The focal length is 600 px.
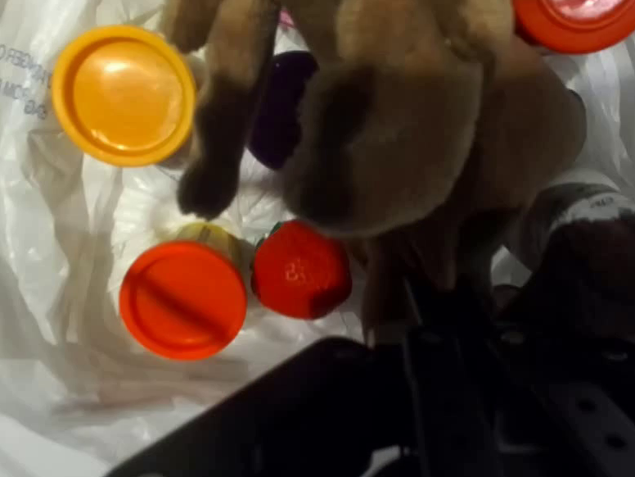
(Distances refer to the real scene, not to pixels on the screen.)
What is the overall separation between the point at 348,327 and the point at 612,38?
18.2 cm

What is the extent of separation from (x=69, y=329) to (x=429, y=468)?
209mm

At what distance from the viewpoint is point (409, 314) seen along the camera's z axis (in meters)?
0.150

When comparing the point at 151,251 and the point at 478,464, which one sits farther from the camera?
the point at 151,251

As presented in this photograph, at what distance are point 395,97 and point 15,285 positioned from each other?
0.628ft

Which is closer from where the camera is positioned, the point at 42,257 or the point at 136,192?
the point at 42,257

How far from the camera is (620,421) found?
0.093 m

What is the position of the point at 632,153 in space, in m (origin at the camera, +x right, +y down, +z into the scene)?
(0.137, -0.037, 0.258)

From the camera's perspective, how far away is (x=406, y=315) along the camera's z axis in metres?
0.153

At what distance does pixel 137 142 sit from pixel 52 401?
0.101 meters

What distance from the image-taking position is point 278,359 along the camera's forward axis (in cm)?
30.9

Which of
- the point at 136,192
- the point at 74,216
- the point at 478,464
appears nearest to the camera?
the point at 478,464

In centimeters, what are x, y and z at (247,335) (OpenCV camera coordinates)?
(-3.5, 4.9, 30.5)

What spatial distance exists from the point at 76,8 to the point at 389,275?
0.162 meters

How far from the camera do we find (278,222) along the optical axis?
27.8cm

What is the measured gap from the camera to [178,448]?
9.4 centimetres

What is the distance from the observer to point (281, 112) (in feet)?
0.692

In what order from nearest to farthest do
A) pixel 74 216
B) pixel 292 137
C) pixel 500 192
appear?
pixel 500 192 → pixel 292 137 → pixel 74 216

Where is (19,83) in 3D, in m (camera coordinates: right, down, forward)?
(-0.113, -0.059, 0.229)

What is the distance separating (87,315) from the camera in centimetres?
27.1

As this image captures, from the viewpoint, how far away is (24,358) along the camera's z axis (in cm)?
22.3

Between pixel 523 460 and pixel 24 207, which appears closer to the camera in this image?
pixel 523 460

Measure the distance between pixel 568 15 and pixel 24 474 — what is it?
0.352 metres
